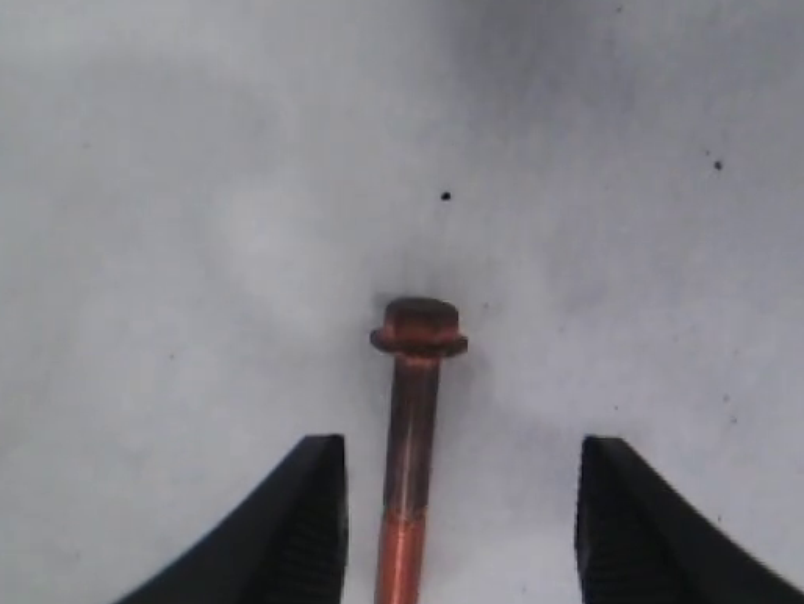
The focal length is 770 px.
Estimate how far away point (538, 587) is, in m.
0.177
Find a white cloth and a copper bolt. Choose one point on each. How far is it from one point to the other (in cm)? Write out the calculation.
White cloth: pixel (737, 99), depth ≈ 16.9 cm
Copper bolt: pixel (412, 460), depth ≈ 17.0 cm
Offset across the image ≈ 10.6 cm
Depth offset = 17.0 - 16.9 = 0.1 cm
Total distance = √(offset across the image² + depth offset²) = √(10.6² + 0.1²) = 10.6 cm
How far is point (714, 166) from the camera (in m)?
0.170
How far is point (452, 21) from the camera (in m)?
0.171
